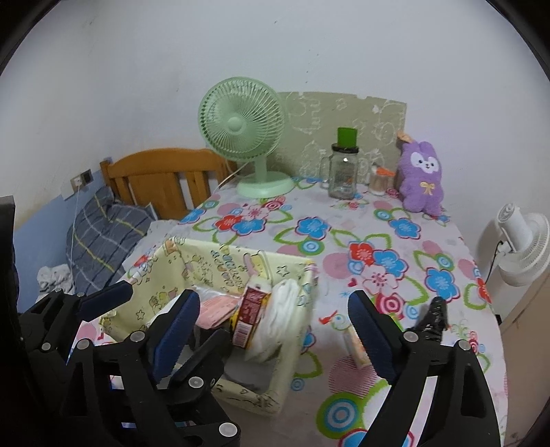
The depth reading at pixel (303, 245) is 394 mm.
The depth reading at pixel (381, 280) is 306 mm.
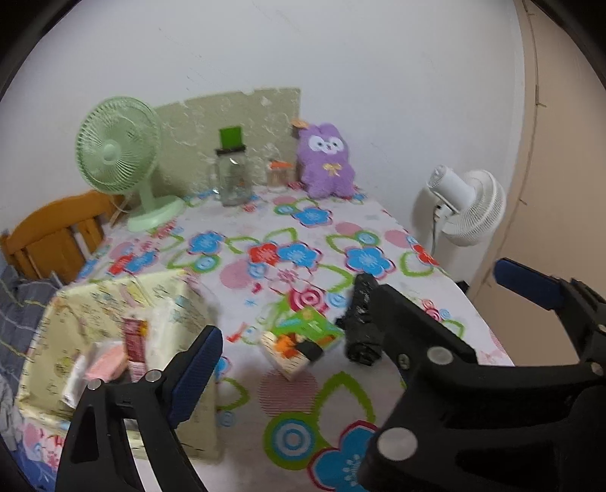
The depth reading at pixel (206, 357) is 92 mm.
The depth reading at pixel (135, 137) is 307 mm.
